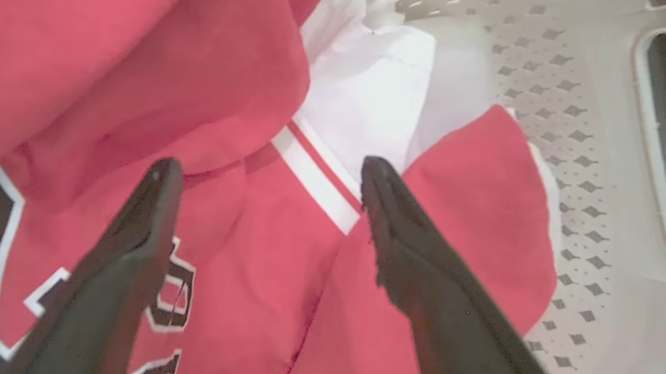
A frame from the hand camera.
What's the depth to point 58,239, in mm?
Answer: around 141 millimetres
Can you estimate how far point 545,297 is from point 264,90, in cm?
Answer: around 15.7 centimetres
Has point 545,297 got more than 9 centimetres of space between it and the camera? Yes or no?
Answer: yes
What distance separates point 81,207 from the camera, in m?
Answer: around 0.143 metres
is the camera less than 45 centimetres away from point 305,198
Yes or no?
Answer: yes
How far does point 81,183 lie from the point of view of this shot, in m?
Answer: around 0.141 metres
